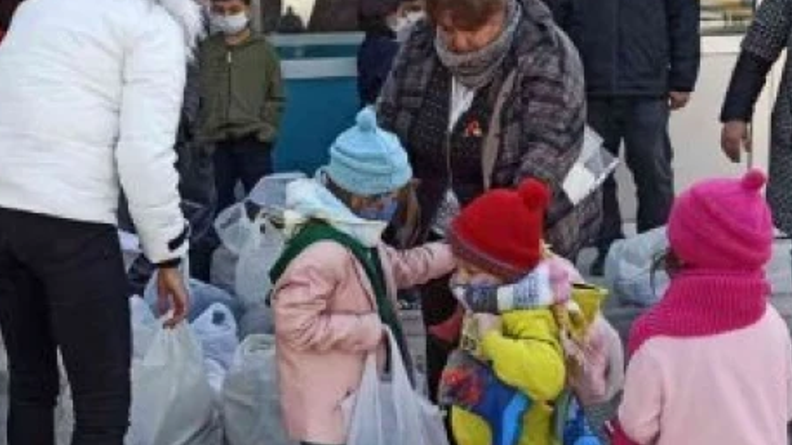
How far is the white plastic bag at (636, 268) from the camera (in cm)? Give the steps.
Edges: (638, 233), (638, 309)
Actual span ~ 29.2 cm
Span in the image = 309 - 233 = 76 px
Focal length ~ 1430 px
Depth = focal length * actual span / span in the image = 1430 * 29.2 / 76 = 549.4 cm
